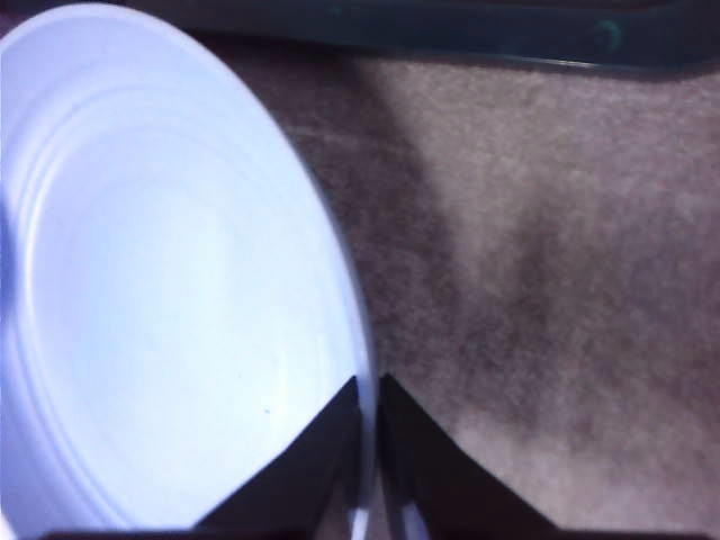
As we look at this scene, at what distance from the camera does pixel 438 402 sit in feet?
0.416

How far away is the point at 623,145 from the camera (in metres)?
0.100

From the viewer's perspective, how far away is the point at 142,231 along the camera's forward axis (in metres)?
0.157

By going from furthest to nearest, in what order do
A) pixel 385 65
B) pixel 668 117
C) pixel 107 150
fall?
pixel 107 150 → pixel 385 65 → pixel 668 117

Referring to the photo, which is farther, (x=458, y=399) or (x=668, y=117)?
(x=458, y=399)

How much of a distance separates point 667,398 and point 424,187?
0.068m

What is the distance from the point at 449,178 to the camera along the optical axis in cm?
11.8

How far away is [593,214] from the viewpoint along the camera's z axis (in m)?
0.104

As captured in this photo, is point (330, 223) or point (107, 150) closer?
point (330, 223)

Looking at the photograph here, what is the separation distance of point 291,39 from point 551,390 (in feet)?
0.341

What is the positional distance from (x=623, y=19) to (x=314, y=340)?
96 mm

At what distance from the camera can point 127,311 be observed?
16.8 centimetres

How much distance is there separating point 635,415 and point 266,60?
4.90 inches

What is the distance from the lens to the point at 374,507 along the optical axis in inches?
5.51

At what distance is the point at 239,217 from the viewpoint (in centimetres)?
13.7

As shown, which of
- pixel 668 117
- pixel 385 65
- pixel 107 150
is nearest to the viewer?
pixel 668 117

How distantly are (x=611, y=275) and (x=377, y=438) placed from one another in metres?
0.059

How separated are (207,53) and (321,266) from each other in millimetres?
56

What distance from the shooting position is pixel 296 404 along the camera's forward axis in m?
0.138

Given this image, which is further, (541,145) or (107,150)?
(107,150)

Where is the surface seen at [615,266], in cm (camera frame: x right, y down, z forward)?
(5.0, -0.1, 10.3)

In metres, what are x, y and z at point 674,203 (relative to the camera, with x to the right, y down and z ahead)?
(0.058, -0.012, 0.097)

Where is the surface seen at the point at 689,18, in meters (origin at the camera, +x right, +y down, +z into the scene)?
(0.055, -0.043, 0.087)
